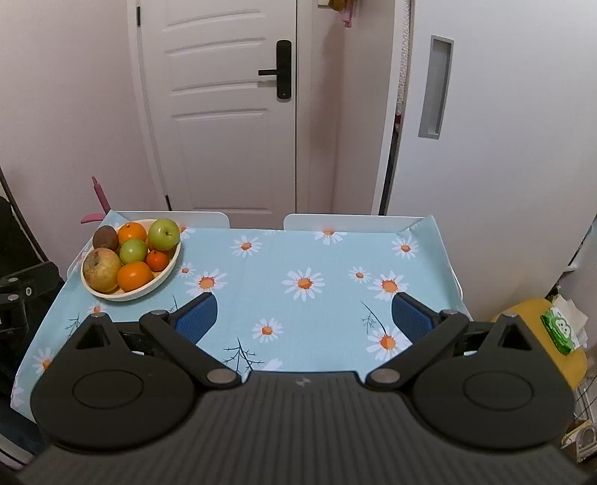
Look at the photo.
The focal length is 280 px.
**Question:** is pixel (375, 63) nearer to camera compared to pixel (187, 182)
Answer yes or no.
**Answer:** Yes

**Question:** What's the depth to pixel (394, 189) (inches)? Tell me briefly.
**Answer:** Its depth is about 21.6 inches.

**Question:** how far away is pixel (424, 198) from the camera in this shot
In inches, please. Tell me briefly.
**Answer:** Roughly 21.9 inches.

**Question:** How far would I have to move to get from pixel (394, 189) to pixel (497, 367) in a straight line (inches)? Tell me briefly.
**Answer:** approx 20.9 inches

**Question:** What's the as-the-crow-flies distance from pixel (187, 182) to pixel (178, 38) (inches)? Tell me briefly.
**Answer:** Close to 31.1 inches.

